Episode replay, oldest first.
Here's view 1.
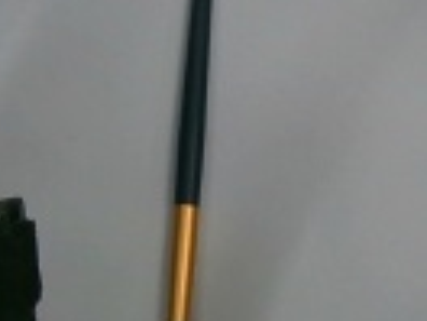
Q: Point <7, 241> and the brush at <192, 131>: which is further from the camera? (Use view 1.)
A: the brush at <192, 131>
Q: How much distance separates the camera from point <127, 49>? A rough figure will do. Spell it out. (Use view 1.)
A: two hundred twenty-six millimetres
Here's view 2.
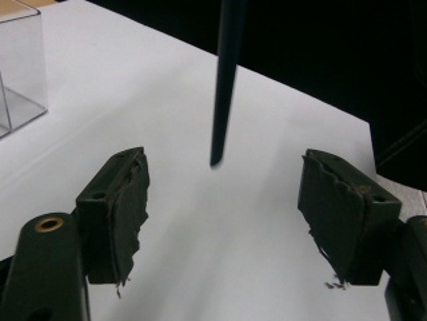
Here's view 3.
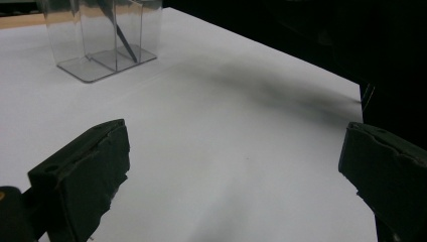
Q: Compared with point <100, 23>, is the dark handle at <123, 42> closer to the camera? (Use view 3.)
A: no
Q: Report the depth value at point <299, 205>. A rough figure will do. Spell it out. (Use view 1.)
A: two hundred fifteen millimetres
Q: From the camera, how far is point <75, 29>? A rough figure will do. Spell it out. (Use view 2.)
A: three hundred eighty-three millimetres
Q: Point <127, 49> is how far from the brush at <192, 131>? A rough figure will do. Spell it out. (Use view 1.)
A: thirty-four millimetres
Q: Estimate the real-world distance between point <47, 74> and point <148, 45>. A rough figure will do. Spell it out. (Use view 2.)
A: one hundred fifty-nine millimetres
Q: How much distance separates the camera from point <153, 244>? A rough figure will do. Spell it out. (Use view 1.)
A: two hundred eleven millimetres
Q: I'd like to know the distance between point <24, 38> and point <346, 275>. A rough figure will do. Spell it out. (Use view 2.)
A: two hundred thirty-eight millimetres
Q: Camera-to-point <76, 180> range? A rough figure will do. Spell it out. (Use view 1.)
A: two hundred sixteen millimetres
